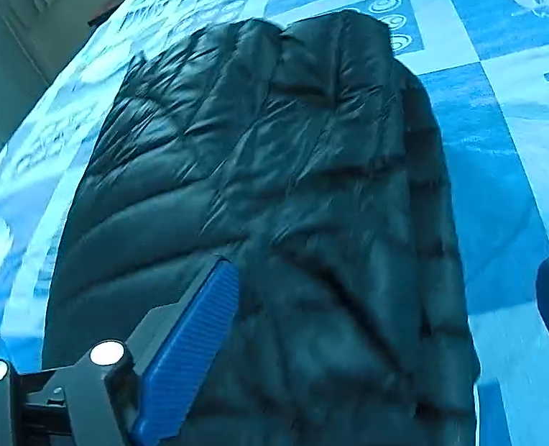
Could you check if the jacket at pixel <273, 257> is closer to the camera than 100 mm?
No.
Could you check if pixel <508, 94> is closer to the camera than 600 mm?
Yes.
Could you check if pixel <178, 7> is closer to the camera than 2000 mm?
Yes.
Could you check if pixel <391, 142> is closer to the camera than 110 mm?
No.
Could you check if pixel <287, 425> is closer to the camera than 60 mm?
No.
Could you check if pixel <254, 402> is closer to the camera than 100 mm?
No.
